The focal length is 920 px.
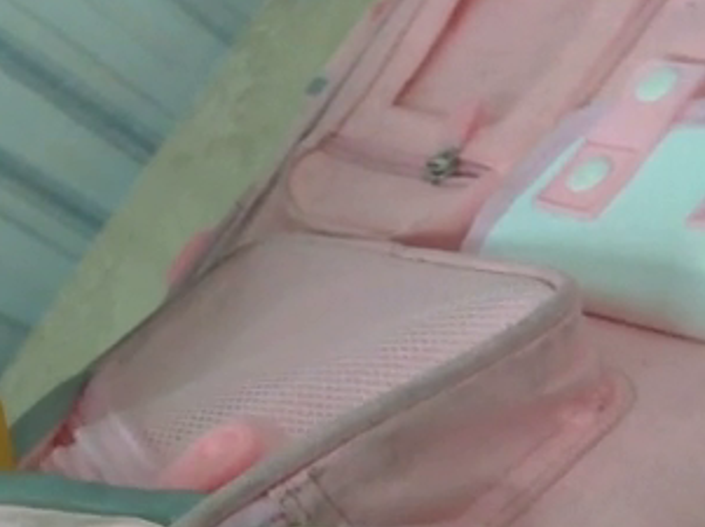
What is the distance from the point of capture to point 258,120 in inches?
23.44

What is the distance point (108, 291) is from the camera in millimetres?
639

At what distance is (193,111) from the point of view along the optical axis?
68.1 centimetres

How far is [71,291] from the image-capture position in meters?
0.688

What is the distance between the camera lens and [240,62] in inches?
26.13

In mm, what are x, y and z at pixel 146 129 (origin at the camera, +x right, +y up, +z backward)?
(-160, 103, -738)

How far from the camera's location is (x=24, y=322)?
2.475 ft

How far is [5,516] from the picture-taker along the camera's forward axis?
7.83 inches

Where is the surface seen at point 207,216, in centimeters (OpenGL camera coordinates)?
(-9.0, 2.8, -58.5)

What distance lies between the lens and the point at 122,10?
70.1 cm

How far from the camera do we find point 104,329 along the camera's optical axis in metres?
0.616
